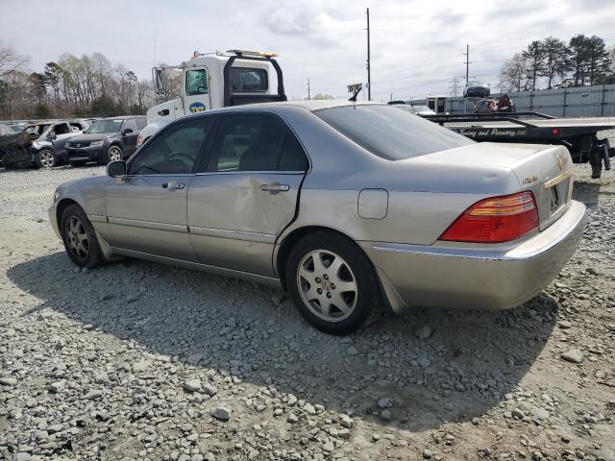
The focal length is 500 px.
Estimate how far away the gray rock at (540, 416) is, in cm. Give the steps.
Edges: (532, 415), (549, 415)
Real span ≈ 8.8 cm
Span in pixels = 549 - 532 = 17 px
Depth = focal length * real span / span in pixels = 500 * 8.8 / 17 = 258.8 cm
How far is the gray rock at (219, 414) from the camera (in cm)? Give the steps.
Edges: (210, 414), (231, 414)
Real span ≈ 10.9 cm
Span in pixels = 231 - 210 = 21 px
Depth = focal length * real span / span in pixels = 500 * 10.9 / 21 = 259.5 cm
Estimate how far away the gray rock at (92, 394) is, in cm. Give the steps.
Edges: (83, 397), (102, 391)
Real span ≈ 11.5 cm
Span in pixels = sqrt((102 - 83)^2 + (397 - 391)^2) = 20 px
Depth = focal length * real span / span in pixels = 500 * 11.5 / 20 = 287.5 cm
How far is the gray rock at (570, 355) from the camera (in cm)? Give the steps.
Edges: (560, 353), (583, 359)
Real span ≈ 14.4 cm
Span in pixels = sqrt((583 - 560)^2 + (359 - 353)^2) = 24 px
Depth = focal length * real span / span in pixels = 500 * 14.4 / 24 = 300.0 cm
